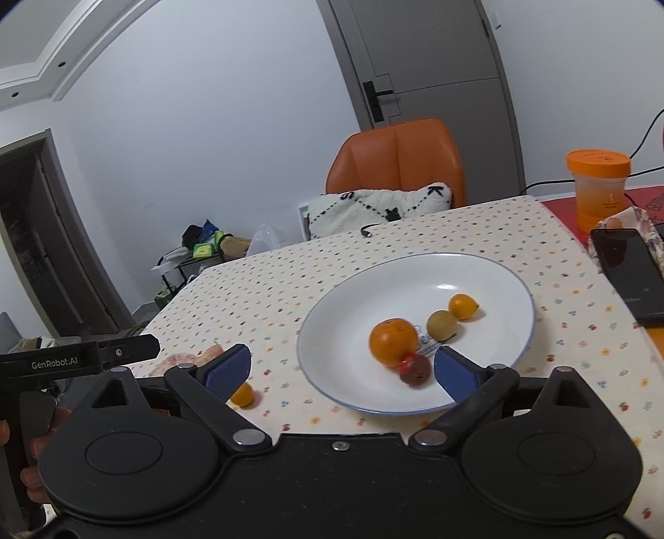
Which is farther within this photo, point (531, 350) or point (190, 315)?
point (190, 315)

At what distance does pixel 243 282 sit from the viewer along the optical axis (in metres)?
0.534

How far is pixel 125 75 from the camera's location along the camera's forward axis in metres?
1.489

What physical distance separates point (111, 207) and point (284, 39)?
6.336ft

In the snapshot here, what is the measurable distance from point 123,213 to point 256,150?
1365 mm

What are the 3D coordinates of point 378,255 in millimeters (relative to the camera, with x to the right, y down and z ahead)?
(57, -29, 465)

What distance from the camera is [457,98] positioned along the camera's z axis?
1404 millimetres

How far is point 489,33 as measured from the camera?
3.781 feet

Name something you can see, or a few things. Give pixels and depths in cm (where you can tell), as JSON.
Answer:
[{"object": "orange-lidded jar", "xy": [598, 187], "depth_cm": 28.4}, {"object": "small kumquat", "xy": [463, 306], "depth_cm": 26.3}, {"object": "white plate", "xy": [357, 286], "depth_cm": 33.7}, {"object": "phone", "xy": [627, 270]}, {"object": "dark red fruit", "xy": [415, 368], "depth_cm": 21.6}, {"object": "brownish-green fruit", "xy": [442, 324], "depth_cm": 25.1}]

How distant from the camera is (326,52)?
1386mm

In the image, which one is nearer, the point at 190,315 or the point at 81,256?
the point at 190,315

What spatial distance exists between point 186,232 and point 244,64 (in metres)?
1.163

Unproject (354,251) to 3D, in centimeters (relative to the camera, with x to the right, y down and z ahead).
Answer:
(2.2, -3.7, 50.4)

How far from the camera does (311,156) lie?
1.706 m

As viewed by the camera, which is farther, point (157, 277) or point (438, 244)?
point (157, 277)

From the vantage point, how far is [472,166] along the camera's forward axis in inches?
62.32

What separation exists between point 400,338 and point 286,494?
0.656 ft

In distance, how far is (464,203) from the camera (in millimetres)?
793
